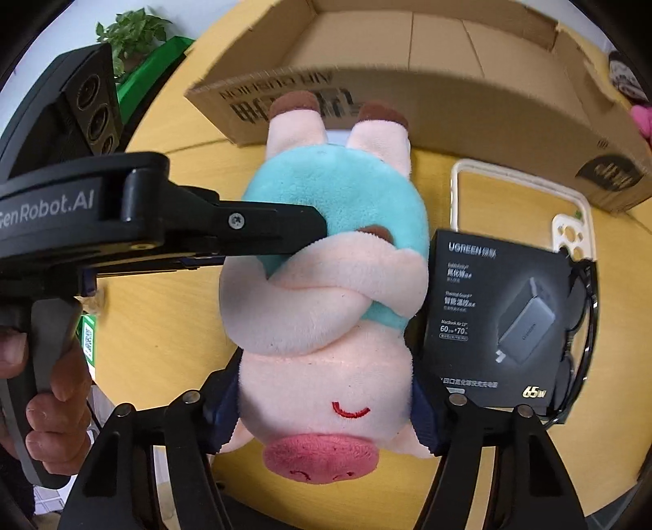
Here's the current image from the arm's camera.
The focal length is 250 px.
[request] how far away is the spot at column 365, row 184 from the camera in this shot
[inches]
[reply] Looks like 3.5 inches.
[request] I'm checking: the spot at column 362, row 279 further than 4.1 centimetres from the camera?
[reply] yes
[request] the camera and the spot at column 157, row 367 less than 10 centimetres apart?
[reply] no
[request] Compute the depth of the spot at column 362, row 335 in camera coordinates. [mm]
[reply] Somewhere near 87 millimetres.
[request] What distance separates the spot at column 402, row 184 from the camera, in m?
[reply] The camera is 0.090 metres from the spot at column 402, row 184.
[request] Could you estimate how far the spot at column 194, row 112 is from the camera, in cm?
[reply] About 24.2 centimetres.
